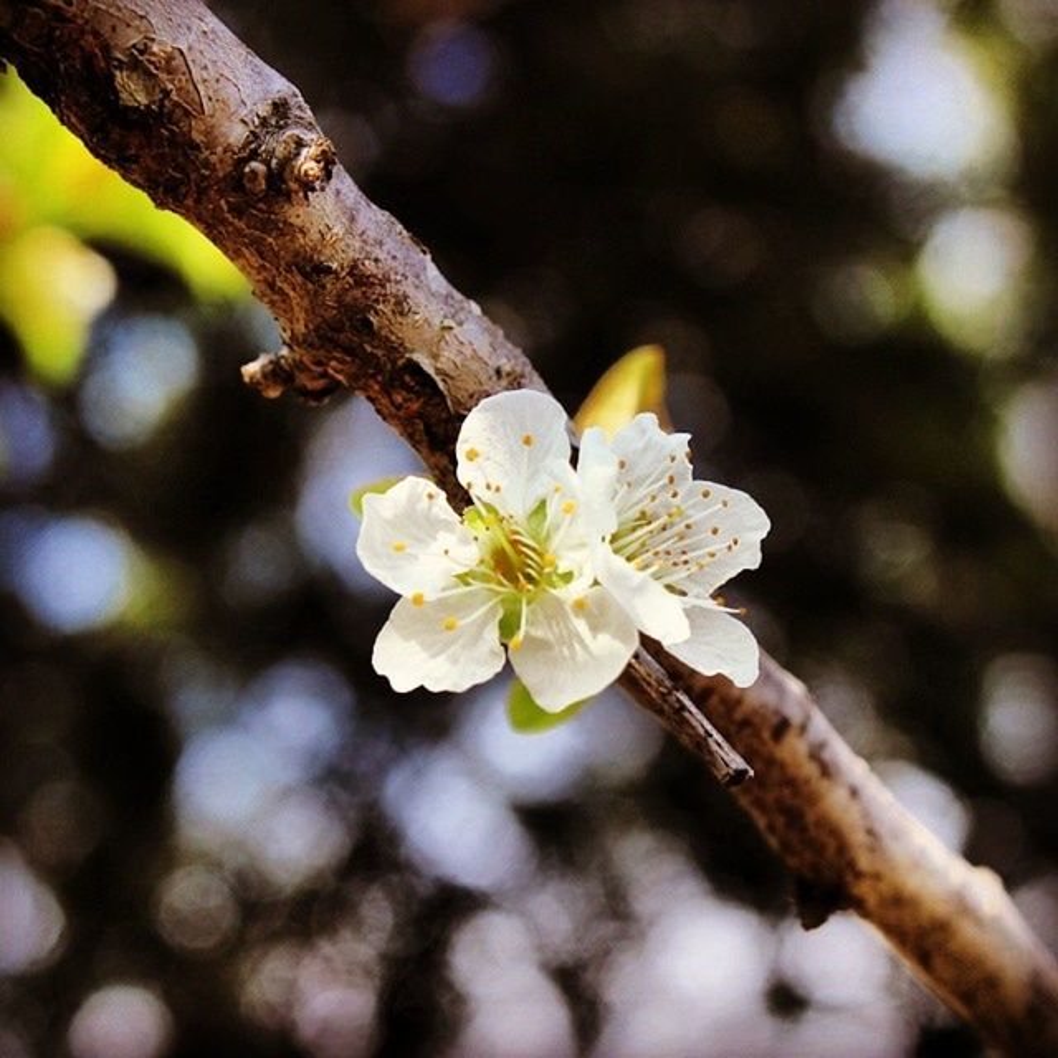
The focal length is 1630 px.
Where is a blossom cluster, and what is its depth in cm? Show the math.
Position in the image: (559, 559)
Endpoints: (367, 569), (757, 546)
Apparent size = sqrt((757 - 367)**2 + (569 - 546)**2) = 391 px
Actual size ~ 2.5 cm
Depth = focal length * actual size / apparent size = 1630 * 2.5 / 391 = 10.4 cm
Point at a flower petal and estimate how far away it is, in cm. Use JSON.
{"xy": [440, 643], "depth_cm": 10.5}
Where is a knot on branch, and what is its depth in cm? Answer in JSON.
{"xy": [288, 377], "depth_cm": 10.9}
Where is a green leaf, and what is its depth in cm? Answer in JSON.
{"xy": [627, 392], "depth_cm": 13.0}
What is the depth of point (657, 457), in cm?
10.8
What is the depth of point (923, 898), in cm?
13.9
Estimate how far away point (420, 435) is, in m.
0.107
